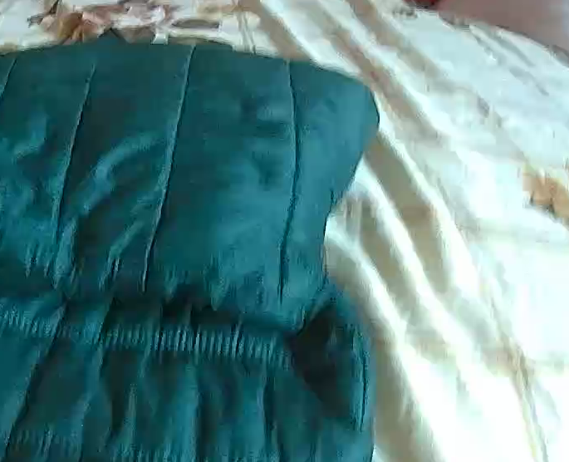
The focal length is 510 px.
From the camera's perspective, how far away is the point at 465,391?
218mm

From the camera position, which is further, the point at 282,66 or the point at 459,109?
the point at 459,109

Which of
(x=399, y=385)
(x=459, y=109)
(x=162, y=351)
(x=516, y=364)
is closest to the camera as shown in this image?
(x=162, y=351)

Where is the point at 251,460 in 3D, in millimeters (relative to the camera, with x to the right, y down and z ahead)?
(-9, 76, 160)

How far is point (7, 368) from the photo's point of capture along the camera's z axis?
172mm

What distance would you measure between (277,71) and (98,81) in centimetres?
9.5

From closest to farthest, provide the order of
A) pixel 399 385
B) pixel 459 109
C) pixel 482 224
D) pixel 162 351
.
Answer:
pixel 162 351
pixel 399 385
pixel 482 224
pixel 459 109

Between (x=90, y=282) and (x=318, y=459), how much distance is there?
0.360 feet

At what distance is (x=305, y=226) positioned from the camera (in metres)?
0.219

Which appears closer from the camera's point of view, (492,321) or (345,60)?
(492,321)

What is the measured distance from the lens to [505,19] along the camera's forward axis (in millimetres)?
744

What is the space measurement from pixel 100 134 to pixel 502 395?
0.726 ft

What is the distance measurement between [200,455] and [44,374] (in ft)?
0.228

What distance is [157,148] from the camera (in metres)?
0.215

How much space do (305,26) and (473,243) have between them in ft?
1.086

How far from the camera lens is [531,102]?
489 mm

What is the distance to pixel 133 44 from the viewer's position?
27.7 centimetres

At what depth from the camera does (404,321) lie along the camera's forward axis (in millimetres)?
241

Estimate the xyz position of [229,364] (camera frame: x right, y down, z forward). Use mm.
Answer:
(-20, 50, 189)

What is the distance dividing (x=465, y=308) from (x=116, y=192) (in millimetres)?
182

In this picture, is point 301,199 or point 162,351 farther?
point 301,199

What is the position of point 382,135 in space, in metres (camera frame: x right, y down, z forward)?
(0.071, -0.069, 0.355)

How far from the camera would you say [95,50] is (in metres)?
0.272
